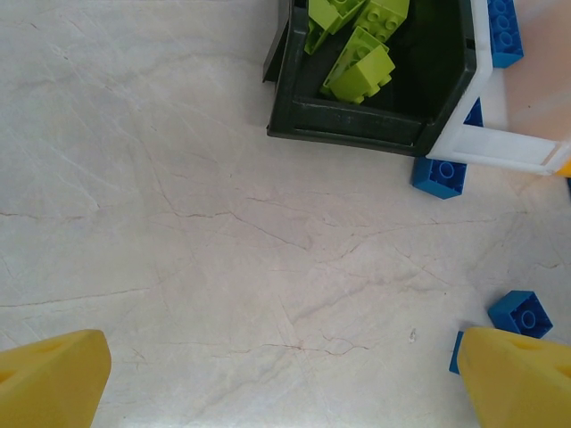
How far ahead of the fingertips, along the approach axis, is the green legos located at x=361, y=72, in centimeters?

About 17.7 centimeters

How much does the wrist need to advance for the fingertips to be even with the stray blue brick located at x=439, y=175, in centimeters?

About 18.3 centimeters

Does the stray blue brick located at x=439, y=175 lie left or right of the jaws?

Right

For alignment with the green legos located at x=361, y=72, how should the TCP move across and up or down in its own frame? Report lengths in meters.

0.053 meters to the right, 0.056 meters up

